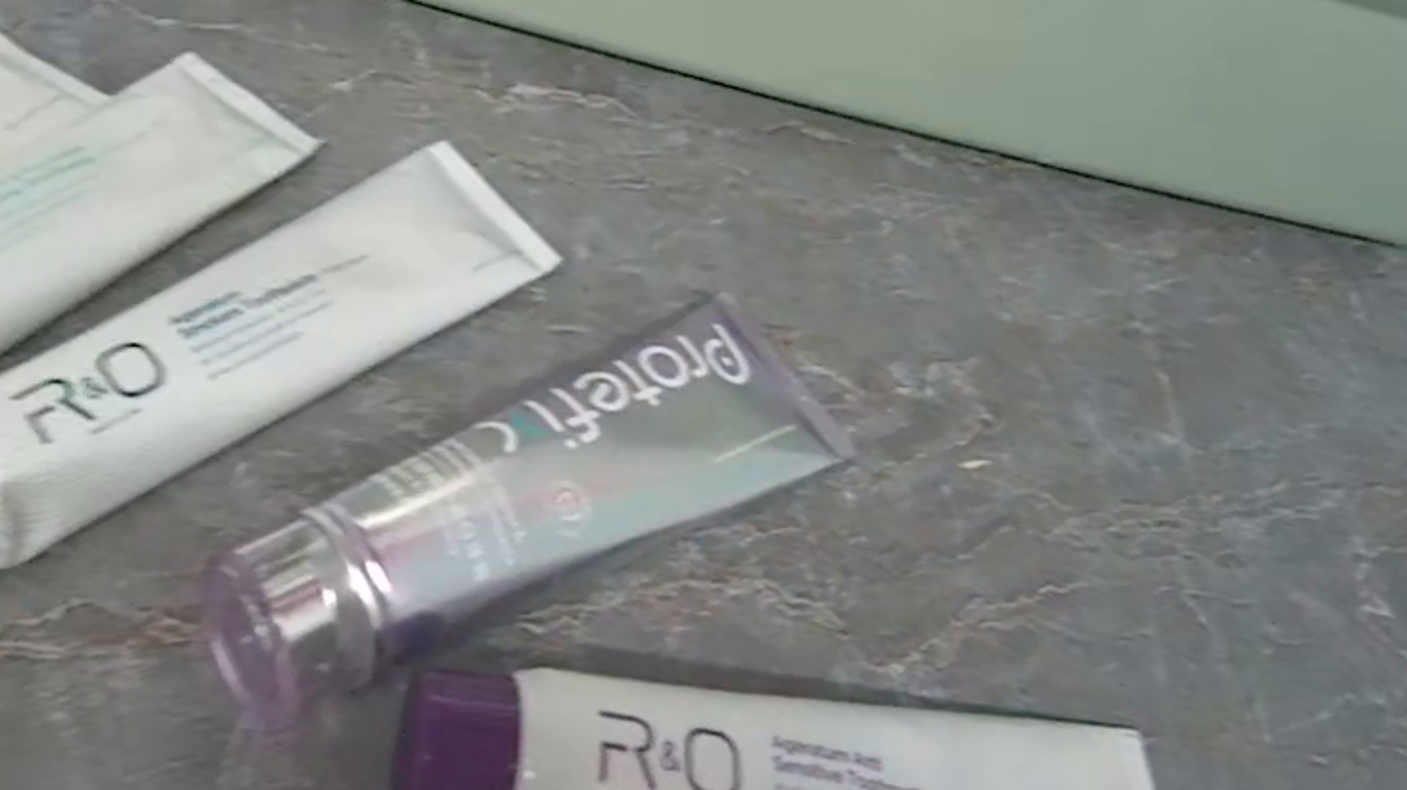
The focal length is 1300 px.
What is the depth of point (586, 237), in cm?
36.1
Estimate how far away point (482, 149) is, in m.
0.372
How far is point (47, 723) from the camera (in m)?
0.253
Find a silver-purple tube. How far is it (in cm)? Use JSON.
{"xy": [663, 430], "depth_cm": 30.7}
